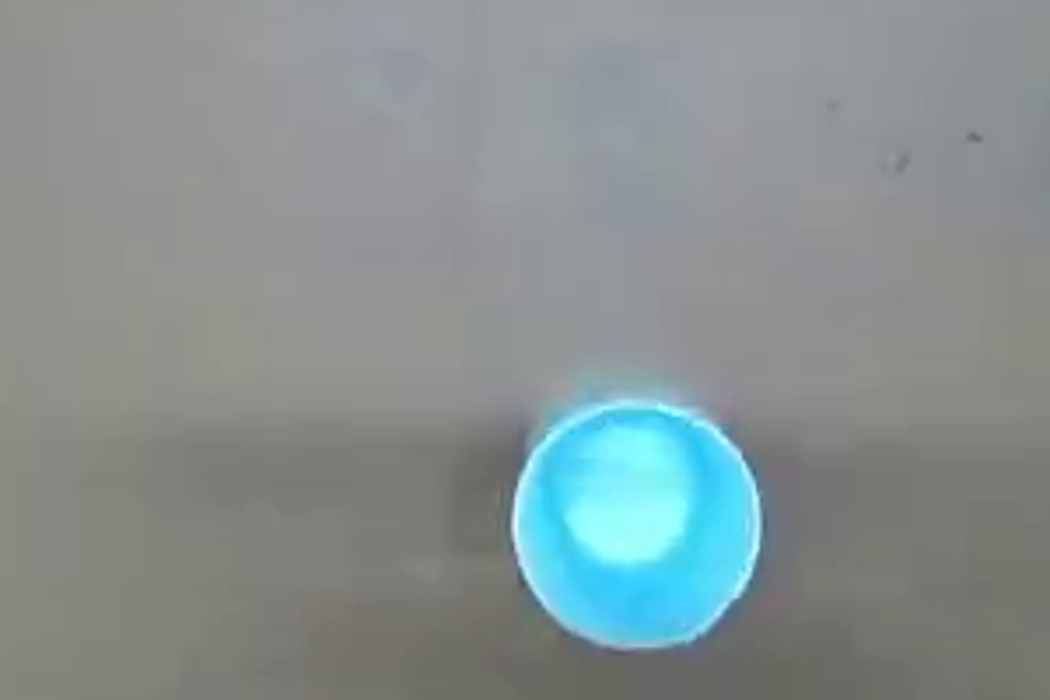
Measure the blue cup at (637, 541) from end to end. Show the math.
True size: about 10.1 cm
Opposite edges: (637, 397), (637, 649)
Size in pixels = 649 - 397 = 252 px
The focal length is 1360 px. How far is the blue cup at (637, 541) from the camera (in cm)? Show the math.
Distance from the camera = focal length * true size / size in pixels = 1360 * 10.1 / 252 = 54.5 cm
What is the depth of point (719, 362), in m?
0.576
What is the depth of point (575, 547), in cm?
55.8
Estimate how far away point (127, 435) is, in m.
0.584
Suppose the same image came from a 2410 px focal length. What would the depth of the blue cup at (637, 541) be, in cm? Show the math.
Distance from the camera = focal length * true size / size in pixels = 2410 * 10.1 / 252 = 96.6 cm
